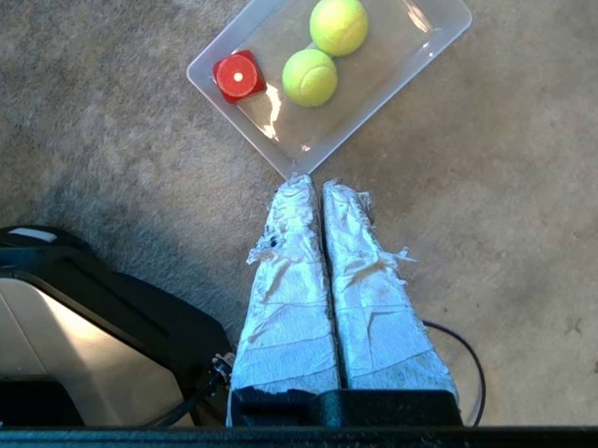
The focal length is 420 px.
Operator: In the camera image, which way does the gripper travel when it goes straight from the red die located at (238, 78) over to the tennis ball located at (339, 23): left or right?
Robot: right
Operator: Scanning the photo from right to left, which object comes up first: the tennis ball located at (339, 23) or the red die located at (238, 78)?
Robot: the tennis ball
